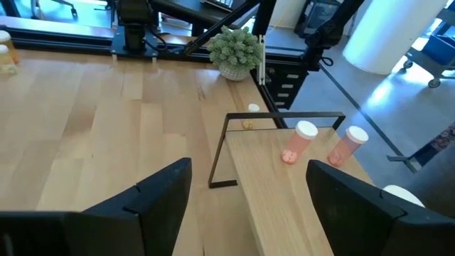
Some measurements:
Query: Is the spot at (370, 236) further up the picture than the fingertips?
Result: No.
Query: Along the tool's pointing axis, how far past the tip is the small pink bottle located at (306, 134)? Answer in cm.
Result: The forward distance from the fingertips along the approach axis to the small pink bottle located at (306, 134) is 17.8 cm.
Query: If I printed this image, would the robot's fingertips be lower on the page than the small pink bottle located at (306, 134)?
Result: Yes.
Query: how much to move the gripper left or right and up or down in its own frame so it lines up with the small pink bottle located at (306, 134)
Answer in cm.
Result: To line the gripper up with the small pink bottle located at (306, 134) in its own frame, it should move 8.6 cm to the right and 4.8 cm down.
